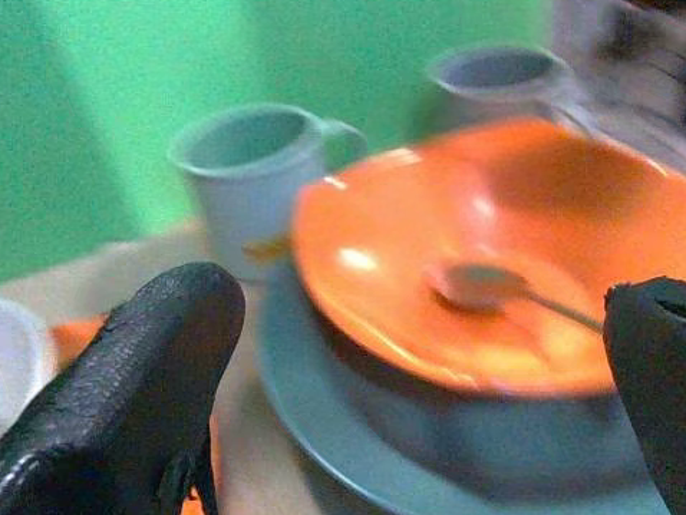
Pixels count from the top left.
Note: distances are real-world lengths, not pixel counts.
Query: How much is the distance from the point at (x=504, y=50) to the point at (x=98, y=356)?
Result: 38.0 cm
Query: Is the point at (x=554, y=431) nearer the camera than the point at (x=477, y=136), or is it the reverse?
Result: The point at (x=554, y=431)
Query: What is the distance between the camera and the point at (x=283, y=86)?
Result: 40.6 cm
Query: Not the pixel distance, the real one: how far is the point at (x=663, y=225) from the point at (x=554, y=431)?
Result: 11.2 cm
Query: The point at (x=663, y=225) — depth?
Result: 26.8 cm
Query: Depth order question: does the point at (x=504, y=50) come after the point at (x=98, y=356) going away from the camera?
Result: Yes
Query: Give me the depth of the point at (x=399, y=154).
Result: 32.9 cm
